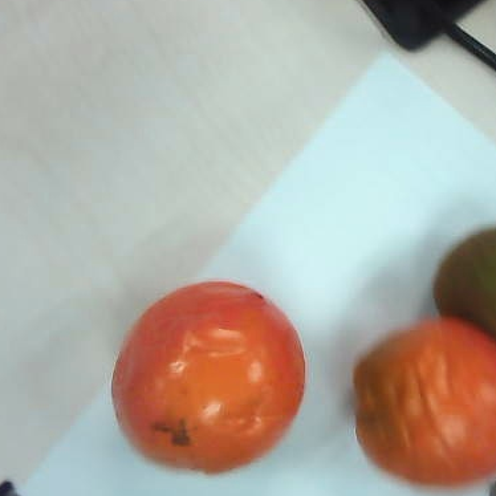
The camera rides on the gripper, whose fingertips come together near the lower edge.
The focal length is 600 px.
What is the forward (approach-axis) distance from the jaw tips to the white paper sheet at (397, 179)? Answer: about 23.5 cm
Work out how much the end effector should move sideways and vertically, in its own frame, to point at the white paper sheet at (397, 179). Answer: right 5.0 cm / down 5.3 cm
